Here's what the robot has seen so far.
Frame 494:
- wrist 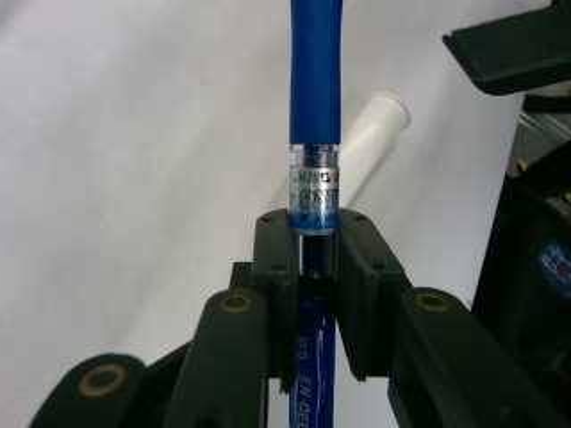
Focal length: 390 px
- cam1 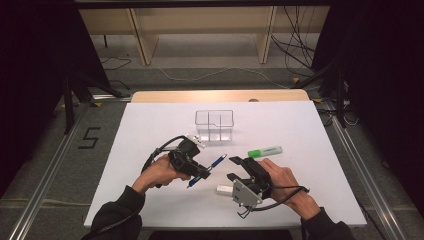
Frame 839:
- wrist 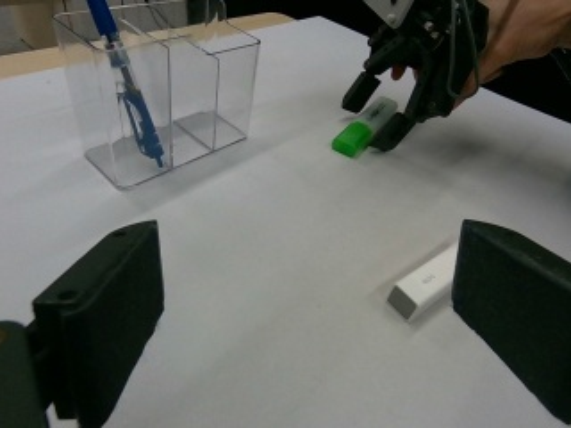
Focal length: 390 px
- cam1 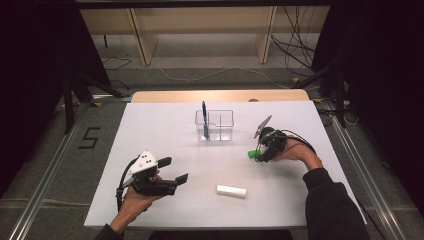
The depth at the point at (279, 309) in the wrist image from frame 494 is 7.4 cm.
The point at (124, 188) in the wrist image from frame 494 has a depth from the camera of 17.2 cm.
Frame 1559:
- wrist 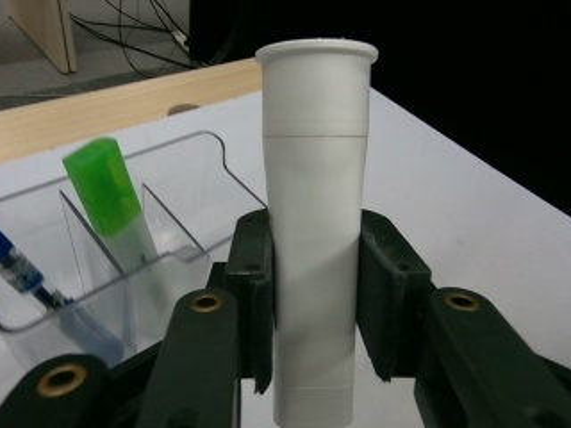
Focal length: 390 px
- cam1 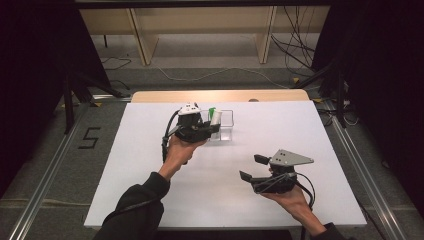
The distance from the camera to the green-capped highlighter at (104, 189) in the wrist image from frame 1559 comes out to 16.7 cm.
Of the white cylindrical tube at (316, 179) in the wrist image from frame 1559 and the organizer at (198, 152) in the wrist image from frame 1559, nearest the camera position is the white cylindrical tube.
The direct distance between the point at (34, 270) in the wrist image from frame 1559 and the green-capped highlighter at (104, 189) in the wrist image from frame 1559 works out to 4.5 cm.
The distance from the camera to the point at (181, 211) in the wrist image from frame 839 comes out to 27.0 cm.
